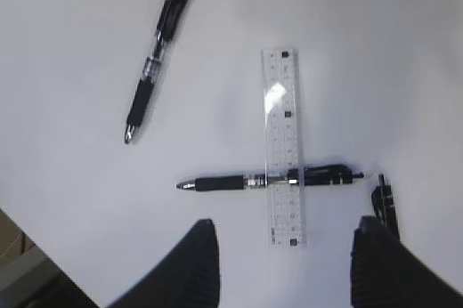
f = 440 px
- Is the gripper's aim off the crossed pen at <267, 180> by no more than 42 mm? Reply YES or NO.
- NO.
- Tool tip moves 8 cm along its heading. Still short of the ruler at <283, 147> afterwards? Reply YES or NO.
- YES.
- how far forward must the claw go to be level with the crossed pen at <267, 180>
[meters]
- Approx. 0.199 m.
